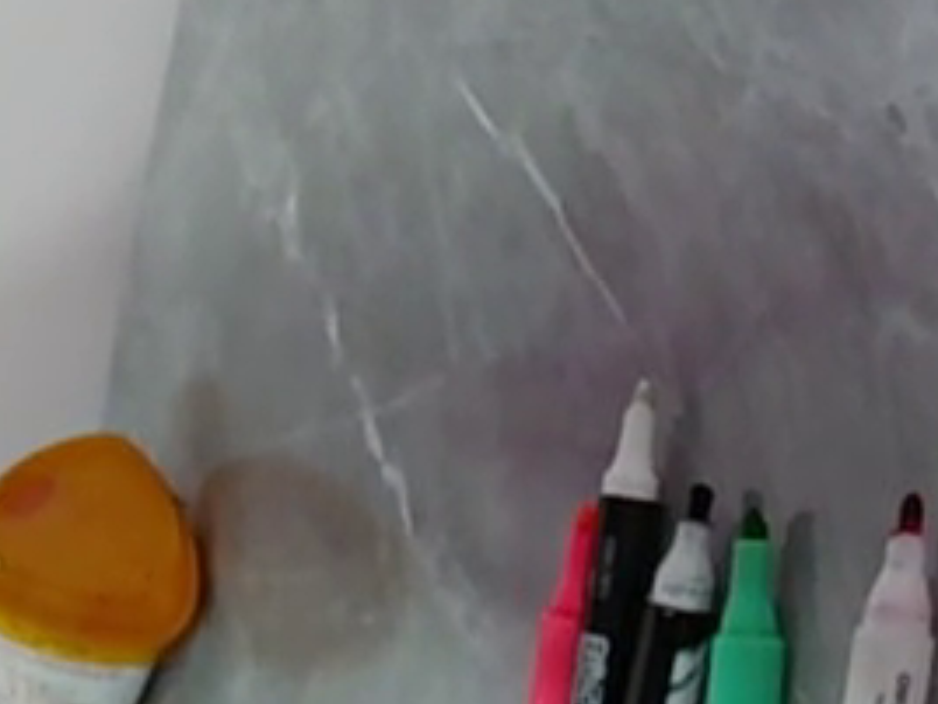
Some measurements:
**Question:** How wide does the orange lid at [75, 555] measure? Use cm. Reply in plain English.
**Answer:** Best guess: 9.0 cm.

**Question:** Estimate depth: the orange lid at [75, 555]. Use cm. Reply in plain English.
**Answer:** Around 52.3 cm.

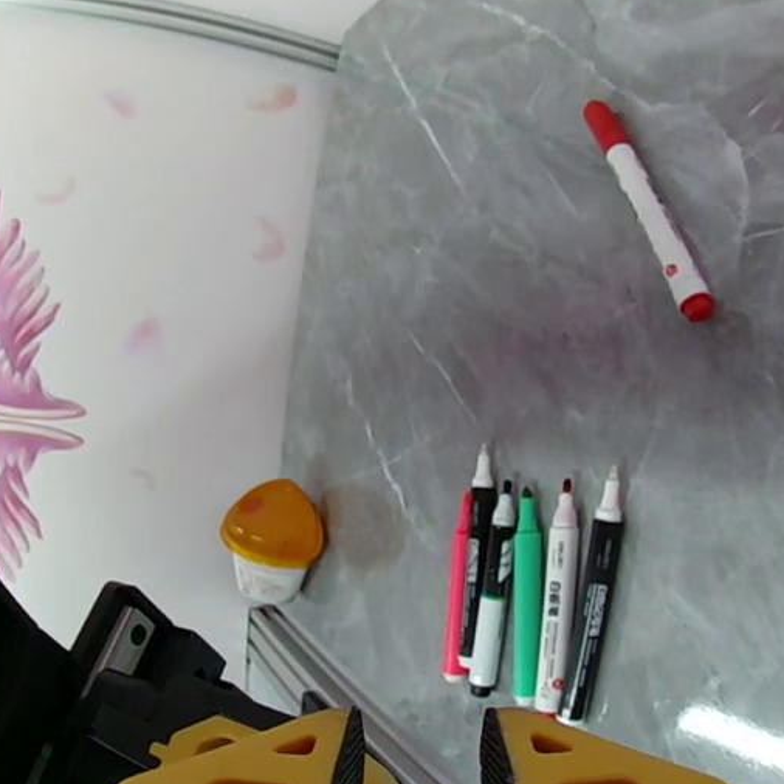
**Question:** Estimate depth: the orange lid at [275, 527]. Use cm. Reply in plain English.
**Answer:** Around 58.7 cm.

